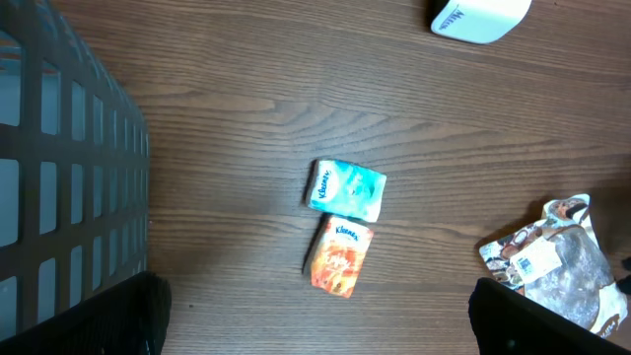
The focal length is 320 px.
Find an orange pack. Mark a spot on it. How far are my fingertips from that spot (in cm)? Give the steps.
Where the fingertips would meet: pixel (314, 291), depth: about 9.5 cm
Orange pack: pixel (338, 254), depth: about 32.9 cm
Ahead = object depth - fingertip depth = 32.9 - 9.5 = 23.4 cm
Right of the fingertips: about 2.3 cm
Down from the fingertips: about 4.5 cm
Straight-line distance = sqrt(ahead^2 + right^2 + down^2) = sqrt(23.4^2 + 2.3^2 + 4.5^2) = 23.9 cm
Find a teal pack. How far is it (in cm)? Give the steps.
Location: (345, 192)
Edges: (311, 181), (381, 197)
Span in the image = sqrt((381 - 311)^2 + (197 - 181)^2) = 72 px
Real span: about 7.4 cm
Distance from the camera = focal length * real span / span in the image = 320 * 7.4 / 72 = 32.9 cm
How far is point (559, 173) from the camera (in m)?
0.417
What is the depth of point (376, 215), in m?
0.336
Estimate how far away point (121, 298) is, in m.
0.077
